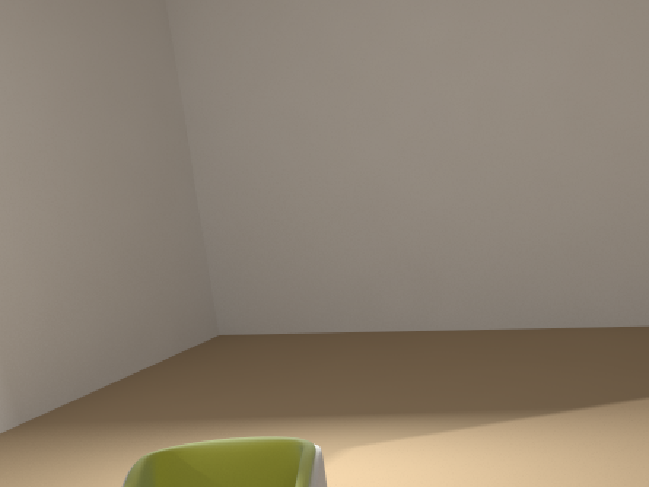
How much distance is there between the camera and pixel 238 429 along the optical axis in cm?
564

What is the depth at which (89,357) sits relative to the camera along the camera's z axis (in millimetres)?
6712

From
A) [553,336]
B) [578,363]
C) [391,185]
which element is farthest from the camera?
[391,185]

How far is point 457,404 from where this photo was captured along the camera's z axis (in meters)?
5.57

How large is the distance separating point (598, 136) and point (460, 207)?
2.70 feet

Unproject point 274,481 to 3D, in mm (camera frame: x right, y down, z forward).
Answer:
(-94, 425, 2399)

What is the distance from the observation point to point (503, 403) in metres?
5.50

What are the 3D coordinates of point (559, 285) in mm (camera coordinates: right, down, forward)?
(1151, 190, 6665)

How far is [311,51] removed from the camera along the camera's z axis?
707 centimetres

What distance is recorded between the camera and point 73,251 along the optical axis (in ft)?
21.8

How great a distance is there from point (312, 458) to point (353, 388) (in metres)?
3.75

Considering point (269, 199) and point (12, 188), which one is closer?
point (12, 188)

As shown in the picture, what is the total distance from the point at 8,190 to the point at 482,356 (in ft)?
7.93

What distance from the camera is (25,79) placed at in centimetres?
638

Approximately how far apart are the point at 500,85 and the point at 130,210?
83.0 inches

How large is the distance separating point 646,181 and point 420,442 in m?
2.00

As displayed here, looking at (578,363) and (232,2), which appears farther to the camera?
(232,2)

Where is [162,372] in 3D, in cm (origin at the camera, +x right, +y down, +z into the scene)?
(-87, 68, 695)

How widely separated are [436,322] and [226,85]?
177cm

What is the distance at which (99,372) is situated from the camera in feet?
22.2

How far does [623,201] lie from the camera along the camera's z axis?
253 inches

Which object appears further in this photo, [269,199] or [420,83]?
[269,199]

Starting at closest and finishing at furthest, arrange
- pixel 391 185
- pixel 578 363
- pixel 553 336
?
pixel 578 363
pixel 553 336
pixel 391 185
